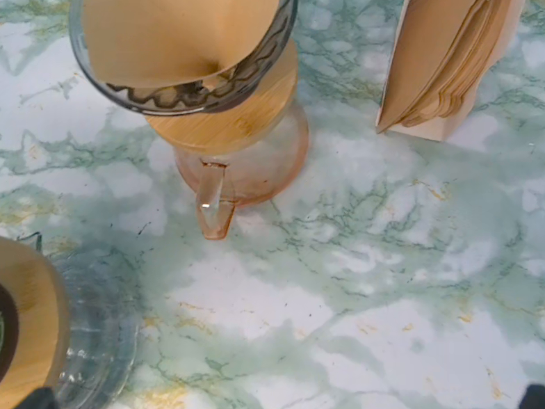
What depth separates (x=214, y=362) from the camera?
0.33 metres

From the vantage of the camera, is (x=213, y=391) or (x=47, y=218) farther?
(x=47, y=218)

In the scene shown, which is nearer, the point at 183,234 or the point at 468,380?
the point at 468,380

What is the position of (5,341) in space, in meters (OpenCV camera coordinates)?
(-0.128, 0.060, 0.237)

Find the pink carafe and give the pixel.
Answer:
[250, 165]

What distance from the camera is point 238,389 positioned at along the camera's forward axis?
32.3cm

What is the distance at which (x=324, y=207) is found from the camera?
0.34m

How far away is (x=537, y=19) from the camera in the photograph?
1.189 ft

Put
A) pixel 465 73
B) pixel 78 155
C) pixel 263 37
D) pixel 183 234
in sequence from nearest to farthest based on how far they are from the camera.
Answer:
1. pixel 263 37
2. pixel 465 73
3. pixel 183 234
4. pixel 78 155

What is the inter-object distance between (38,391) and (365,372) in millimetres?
256

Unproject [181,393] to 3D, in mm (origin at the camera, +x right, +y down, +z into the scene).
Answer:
(-59, 115, 327)

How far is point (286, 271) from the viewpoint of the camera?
0.34m

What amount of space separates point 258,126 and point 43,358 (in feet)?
0.49

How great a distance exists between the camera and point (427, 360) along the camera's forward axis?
1.023ft

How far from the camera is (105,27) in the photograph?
21.5 centimetres

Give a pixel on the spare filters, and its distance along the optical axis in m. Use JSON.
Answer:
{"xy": [460, 28], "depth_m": 0.281}

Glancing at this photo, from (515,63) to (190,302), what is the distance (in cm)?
30.3

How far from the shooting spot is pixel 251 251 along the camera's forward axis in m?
0.34

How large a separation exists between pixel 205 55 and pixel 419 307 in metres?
0.21
